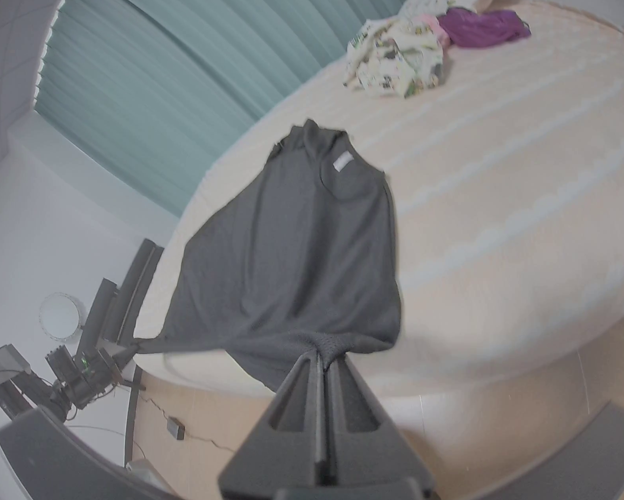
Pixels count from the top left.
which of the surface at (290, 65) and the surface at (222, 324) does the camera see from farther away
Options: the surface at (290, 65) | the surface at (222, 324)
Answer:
the surface at (290, 65)
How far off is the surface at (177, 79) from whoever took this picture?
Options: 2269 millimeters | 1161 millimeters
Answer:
1161 millimeters
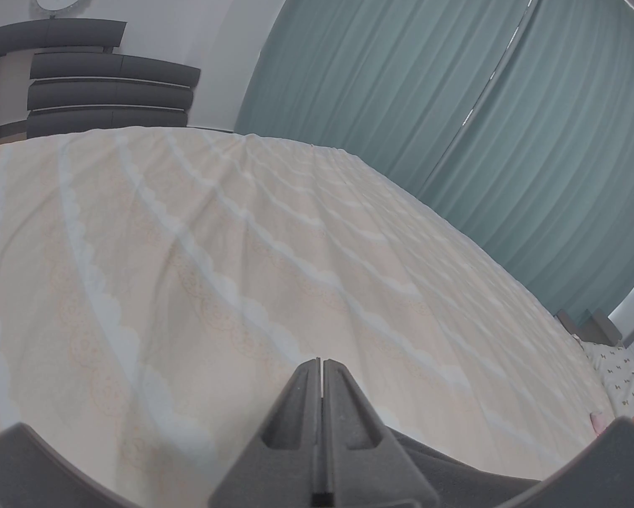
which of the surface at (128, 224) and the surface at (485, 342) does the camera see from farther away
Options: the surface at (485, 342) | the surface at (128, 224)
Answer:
the surface at (485, 342)
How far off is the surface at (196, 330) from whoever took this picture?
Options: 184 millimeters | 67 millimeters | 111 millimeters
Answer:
111 millimeters
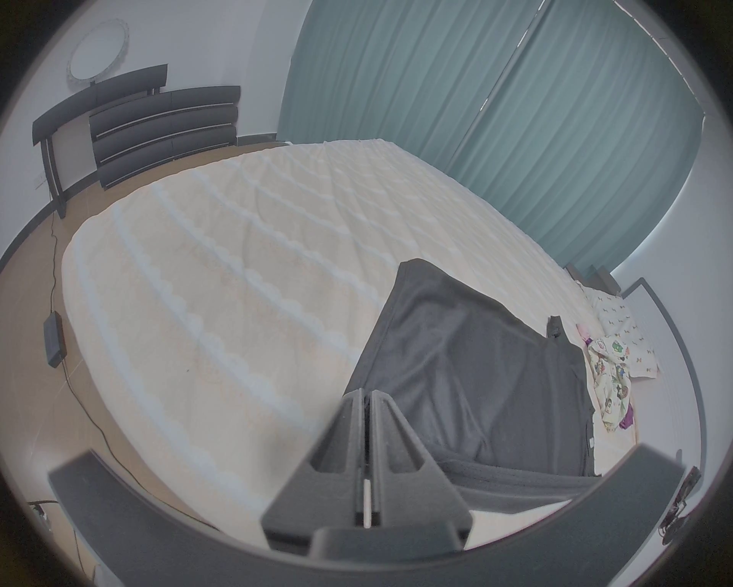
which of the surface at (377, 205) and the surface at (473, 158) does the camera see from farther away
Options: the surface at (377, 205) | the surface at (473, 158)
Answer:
the surface at (473, 158)
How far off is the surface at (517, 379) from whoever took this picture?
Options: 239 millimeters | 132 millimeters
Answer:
239 millimeters
